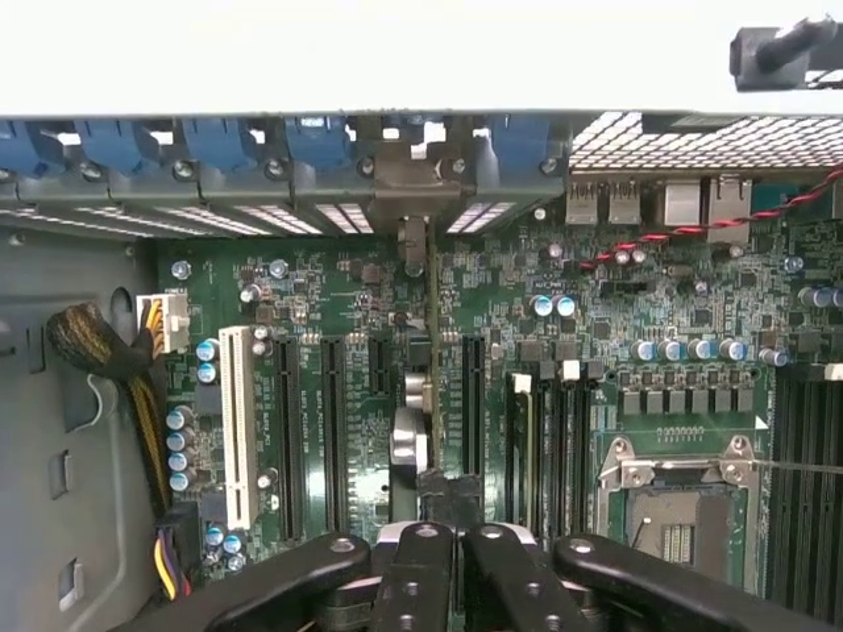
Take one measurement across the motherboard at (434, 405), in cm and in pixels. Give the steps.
True span ≈ 27.2 cm
Edge pixels: (168, 413), (775, 395)
Span in the image = sqrt((775 - 168)^2 + (413 - 395)^2) = 607 px
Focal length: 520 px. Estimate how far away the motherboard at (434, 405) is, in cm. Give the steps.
Distance from the camera = focal length * true span / span in the image = 520 * 27.2 / 607 = 23.3 cm
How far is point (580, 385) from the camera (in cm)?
22.7
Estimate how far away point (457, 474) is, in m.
0.23
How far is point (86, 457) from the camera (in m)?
0.18
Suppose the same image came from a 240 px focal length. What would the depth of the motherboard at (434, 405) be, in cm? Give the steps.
Distance from the camera = focal length * true span / span in the image = 240 * 27.2 / 607 = 10.8 cm
